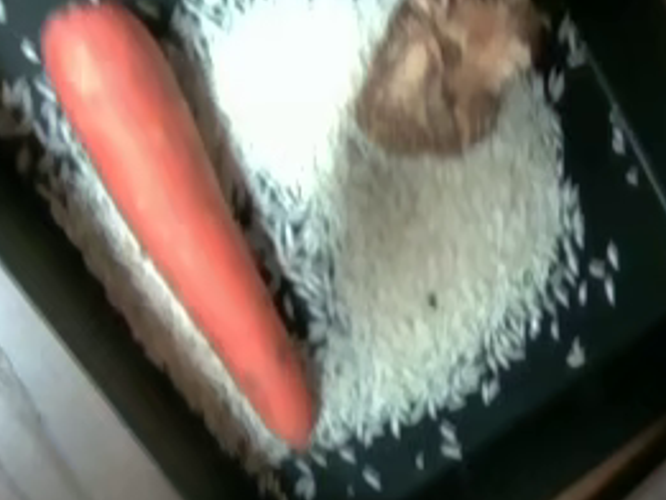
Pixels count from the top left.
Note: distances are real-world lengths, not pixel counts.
The vector from the spot at x=230, y=266 to the spot at x=75, y=317 has a length of 1.8 in.
Given the spot at x=537, y=424 and the spot at x=230, y=266, the farther one from the lens is the spot at x=537, y=424.
The spot at x=75, y=317 is at a depth of 9.5 in.
The spot at x=407, y=450 appears at a camera distance of 10.7 in.
The straight-line distance between the spot at x=90, y=493 and the spot at x=185, y=394 is 1.6 in.
The z-distance from the camera to the spot at x=90, y=493 is 10.3 in.
